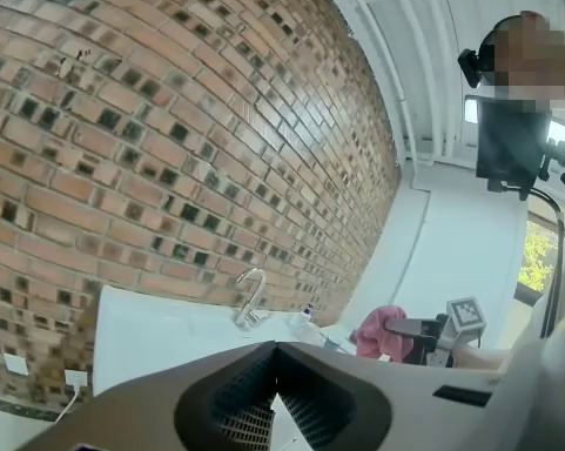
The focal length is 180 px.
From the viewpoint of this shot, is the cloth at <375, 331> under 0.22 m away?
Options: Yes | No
No
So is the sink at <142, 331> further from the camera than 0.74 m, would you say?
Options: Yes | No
No
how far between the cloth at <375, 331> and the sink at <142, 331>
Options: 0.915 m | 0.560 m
0.560 m
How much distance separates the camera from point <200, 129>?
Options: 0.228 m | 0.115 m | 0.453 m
0.453 m
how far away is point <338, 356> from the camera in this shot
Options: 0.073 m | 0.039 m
0.073 m
